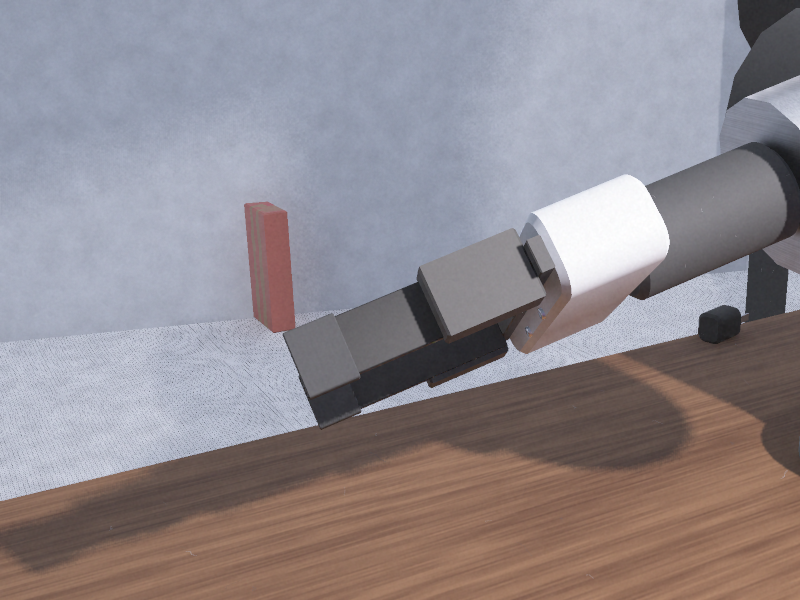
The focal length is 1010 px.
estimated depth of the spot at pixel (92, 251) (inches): 110.0
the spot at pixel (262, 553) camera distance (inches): 22.8
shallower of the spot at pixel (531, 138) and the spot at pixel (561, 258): spot at pixel (561, 258)
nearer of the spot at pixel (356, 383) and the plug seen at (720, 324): spot at pixel (356, 383)
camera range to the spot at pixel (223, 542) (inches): 23.4
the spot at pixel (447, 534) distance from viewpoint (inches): 23.3
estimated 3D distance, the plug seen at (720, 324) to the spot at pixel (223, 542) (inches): 18.8
